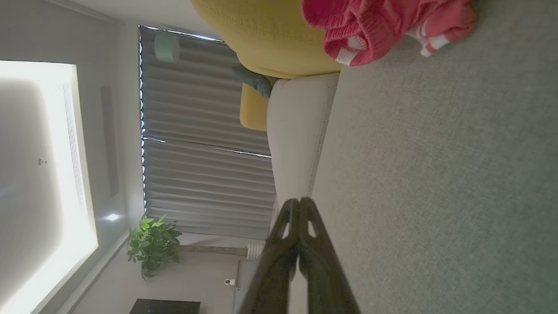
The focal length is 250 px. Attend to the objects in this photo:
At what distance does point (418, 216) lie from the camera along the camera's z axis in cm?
15.9

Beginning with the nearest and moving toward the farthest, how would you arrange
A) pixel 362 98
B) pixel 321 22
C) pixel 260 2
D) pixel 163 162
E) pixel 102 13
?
pixel 321 22 < pixel 362 98 < pixel 260 2 < pixel 102 13 < pixel 163 162

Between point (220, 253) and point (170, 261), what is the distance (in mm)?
701

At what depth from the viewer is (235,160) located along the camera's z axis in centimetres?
403.4

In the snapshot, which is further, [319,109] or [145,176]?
[145,176]

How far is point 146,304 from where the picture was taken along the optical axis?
2.722 meters

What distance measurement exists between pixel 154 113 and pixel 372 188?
13.342 ft

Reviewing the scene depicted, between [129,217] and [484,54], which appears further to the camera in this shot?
[129,217]

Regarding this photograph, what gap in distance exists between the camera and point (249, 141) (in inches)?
156.75

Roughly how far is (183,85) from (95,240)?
2272 mm

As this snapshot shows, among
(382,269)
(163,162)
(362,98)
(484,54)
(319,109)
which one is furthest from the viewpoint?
(163,162)

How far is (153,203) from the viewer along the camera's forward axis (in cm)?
412.0

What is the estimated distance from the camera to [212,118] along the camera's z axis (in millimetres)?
3853

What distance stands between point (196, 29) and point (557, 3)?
3.317m

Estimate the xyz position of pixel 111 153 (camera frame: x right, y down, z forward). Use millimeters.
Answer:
(-2313, -43, 3622)

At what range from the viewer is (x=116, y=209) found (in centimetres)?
383.7

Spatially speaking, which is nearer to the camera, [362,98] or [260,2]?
[362,98]

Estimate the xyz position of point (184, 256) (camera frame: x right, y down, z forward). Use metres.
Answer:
(-1.397, 1.463, 3.634)

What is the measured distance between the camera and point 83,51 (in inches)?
114.31

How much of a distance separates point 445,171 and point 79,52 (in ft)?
12.001

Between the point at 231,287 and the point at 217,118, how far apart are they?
7.873 feet

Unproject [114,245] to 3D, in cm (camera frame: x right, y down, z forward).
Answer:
(-246.2, 132.0, 374.8)

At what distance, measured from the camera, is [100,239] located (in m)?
3.478
